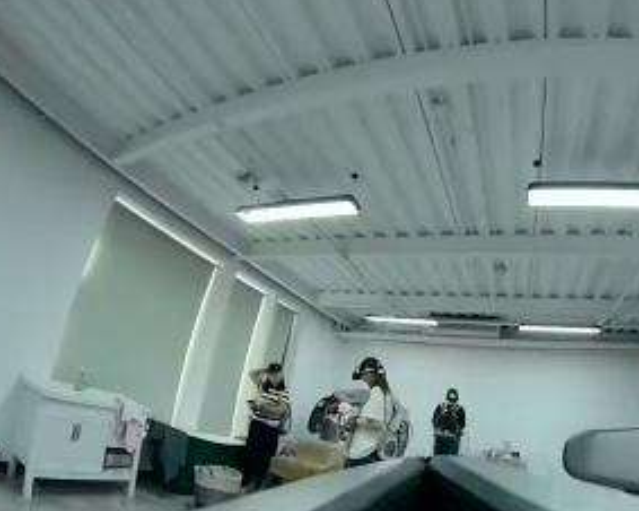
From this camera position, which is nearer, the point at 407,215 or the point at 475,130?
the point at 475,130

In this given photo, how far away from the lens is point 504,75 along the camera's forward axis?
1327mm

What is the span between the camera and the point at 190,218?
3.639 metres

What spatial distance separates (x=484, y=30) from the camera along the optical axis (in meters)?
1.337

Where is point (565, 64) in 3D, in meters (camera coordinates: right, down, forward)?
(1.030, -0.896, 1.156)

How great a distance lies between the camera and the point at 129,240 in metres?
3.330

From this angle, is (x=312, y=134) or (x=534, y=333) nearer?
(x=312, y=134)

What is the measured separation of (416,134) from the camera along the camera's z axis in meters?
2.094

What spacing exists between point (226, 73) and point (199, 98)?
1.144 ft

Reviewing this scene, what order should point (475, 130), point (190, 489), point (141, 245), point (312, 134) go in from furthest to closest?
point (141, 245) > point (190, 489) > point (312, 134) > point (475, 130)

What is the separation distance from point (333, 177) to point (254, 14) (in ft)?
4.526

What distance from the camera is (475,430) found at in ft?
13.891

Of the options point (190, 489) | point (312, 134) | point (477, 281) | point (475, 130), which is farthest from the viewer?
point (477, 281)

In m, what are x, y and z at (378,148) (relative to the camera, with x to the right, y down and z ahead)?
(0.388, -0.758, 2.328)

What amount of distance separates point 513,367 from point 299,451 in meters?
3.216

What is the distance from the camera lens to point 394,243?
3.356m

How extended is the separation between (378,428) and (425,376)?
2998mm

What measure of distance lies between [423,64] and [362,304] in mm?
3883

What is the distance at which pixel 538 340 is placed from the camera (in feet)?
13.704

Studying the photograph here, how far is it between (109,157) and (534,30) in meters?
3.239

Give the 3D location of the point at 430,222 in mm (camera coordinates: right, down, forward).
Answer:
(1000, -313, 3003)

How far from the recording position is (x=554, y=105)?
151.7 cm
